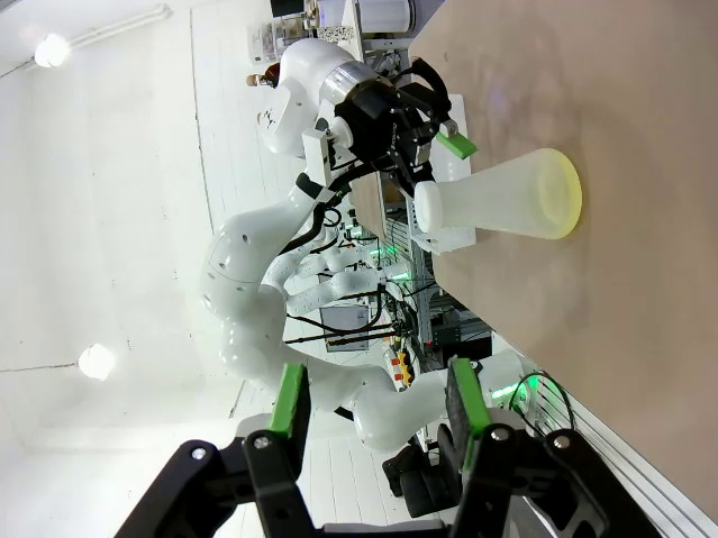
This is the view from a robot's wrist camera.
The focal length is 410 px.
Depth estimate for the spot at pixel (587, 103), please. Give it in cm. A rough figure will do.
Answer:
approx. 34cm
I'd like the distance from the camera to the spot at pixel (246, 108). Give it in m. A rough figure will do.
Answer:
approx. 4.02m
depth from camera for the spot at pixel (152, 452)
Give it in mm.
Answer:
approx. 3492mm
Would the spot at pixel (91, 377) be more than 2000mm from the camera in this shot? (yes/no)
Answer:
yes
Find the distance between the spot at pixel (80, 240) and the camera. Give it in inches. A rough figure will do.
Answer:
approx. 154in
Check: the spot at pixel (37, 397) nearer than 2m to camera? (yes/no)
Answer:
no
